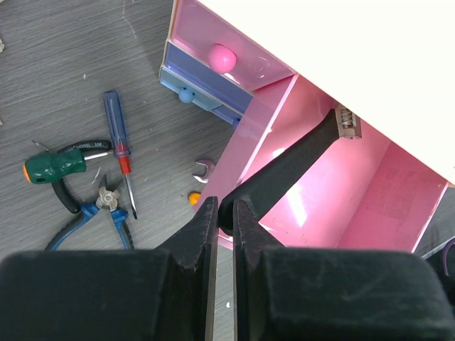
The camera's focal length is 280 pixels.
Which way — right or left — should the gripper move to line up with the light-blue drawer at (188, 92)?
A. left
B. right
A
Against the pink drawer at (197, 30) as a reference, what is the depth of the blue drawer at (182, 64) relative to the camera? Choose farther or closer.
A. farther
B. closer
A
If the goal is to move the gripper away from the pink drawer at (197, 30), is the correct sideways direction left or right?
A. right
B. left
A
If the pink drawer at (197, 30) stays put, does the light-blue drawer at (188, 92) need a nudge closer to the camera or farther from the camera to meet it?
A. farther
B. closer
B
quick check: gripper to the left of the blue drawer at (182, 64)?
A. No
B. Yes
A
